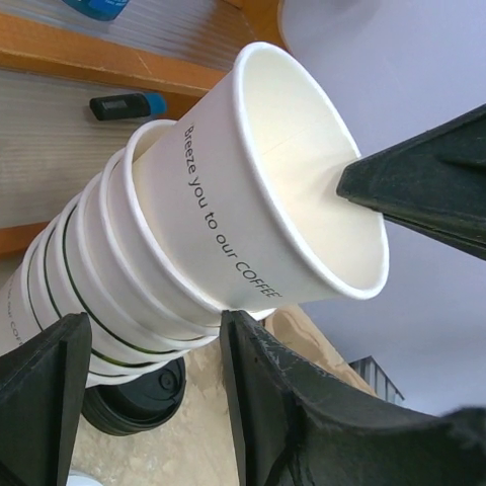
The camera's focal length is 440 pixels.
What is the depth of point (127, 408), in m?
0.296
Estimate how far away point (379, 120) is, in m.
0.458
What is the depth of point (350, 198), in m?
0.168
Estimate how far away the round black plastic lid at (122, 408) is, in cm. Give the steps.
True size ≈ 7.4 cm
Opposite edges: (87, 420), (185, 387)
Apparent size = √((185 − 87)² + (420 − 387)²) = 103 px
Distance from the camera = focal length × true size / apparent size = 440 × 7.4 / 103 = 31.6 cm
